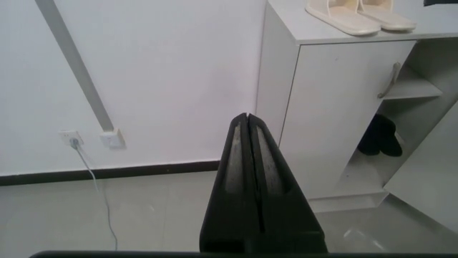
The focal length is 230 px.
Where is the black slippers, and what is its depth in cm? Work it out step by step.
Location: (378, 136)
Edge pixels: (377, 154), (394, 124)
Apparent size = sqrt((394 - 377)^2 + (154 - 124)^2) = 34 px
Physical size ≈ 13.2 cm
Distance from the camera = focal length * physical size / apparent size = 230 * 13.2 / 34 = 89.3 cm
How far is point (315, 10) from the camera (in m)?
0.565
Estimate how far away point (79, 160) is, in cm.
105.1
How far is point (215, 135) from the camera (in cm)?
104.2
